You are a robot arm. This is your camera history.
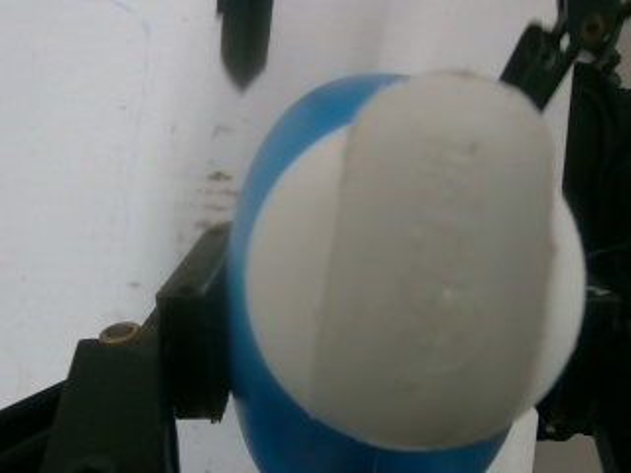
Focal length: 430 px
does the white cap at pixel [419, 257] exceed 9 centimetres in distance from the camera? no
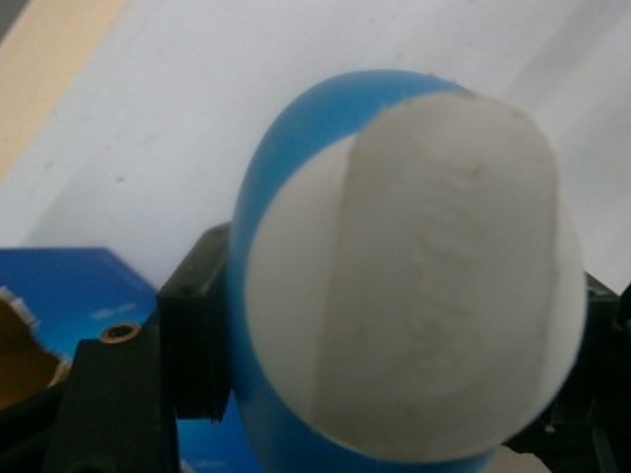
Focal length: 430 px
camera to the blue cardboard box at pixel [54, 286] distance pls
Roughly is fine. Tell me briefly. 27 centimetres from the camera.
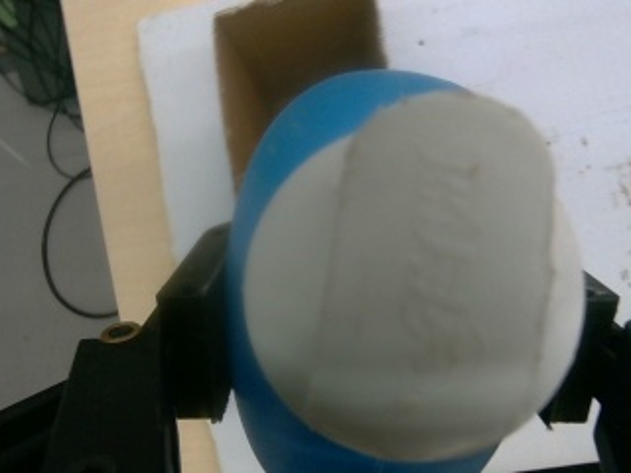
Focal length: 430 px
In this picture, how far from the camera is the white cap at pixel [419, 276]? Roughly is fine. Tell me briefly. 6 centimetres or so.
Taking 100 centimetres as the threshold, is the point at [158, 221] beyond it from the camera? no
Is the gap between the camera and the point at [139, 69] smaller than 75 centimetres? yes
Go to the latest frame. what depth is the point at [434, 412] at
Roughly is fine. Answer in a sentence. Its depth is about 6 centimetres.
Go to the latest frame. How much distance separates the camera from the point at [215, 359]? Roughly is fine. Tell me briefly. Looks like 8 centimetres.
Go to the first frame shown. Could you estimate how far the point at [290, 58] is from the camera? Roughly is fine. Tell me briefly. Somewhere near 30 centimetres.
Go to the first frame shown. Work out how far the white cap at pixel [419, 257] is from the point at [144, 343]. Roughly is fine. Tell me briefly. Close to 5 centimetres.
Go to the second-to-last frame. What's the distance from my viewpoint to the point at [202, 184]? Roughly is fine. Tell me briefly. About 38 centimetres.
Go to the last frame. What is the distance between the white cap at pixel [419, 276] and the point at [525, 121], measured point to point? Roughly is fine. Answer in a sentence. They're about 38 centimetres apart.
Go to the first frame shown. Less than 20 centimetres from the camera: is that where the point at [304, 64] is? no
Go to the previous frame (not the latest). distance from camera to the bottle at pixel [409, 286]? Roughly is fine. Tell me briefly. Roughly 6 centimetres.
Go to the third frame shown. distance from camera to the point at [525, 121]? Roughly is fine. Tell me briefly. Looks like 38 centimetres.
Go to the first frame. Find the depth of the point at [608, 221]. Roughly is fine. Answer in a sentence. The depth is 40 centimetres.
